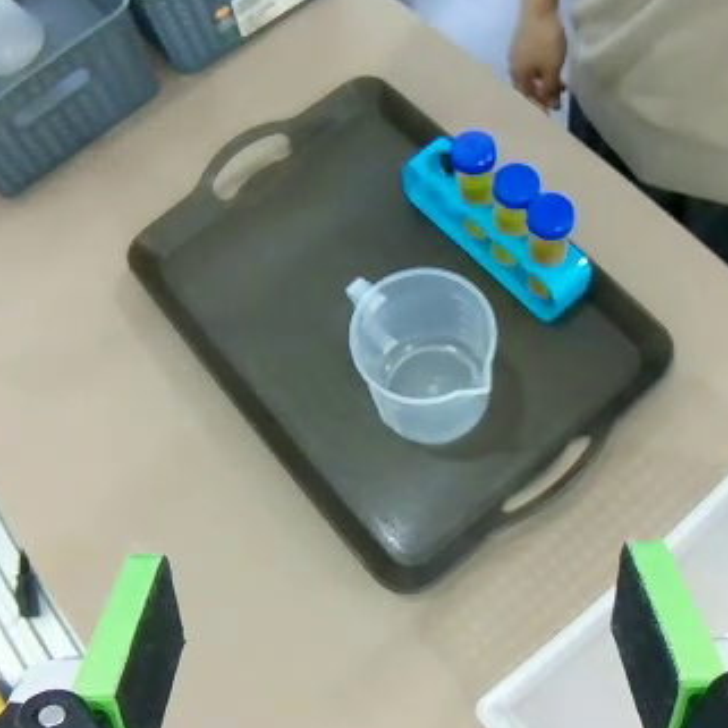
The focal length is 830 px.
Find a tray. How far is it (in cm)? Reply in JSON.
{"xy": [300, 209], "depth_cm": 71.7}
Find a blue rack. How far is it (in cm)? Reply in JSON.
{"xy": [552, 289], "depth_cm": 60.1}
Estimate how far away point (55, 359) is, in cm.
69.1
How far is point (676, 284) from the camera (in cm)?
65.0
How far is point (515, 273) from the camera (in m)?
0.638
